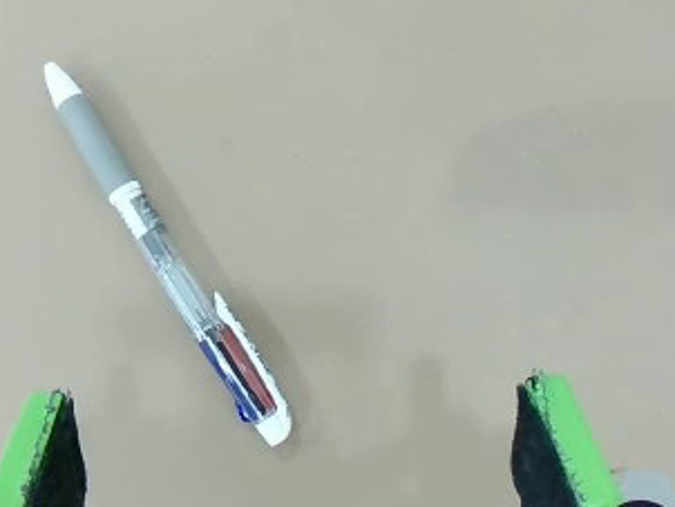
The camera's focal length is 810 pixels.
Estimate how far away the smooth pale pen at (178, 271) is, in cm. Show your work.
True size ≈ 13.9 cm
Edges: (51, 64), (282, 438)
Size in the image = √((282 - 51)² + (438 - 64)²) = 440 px
Distance from the camera = focal length × true size / size in the image = 810 × 13.9 / 440 = 25.6 cm
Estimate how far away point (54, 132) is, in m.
0.262
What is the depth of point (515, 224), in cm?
23.7
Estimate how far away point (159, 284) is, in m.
0.251
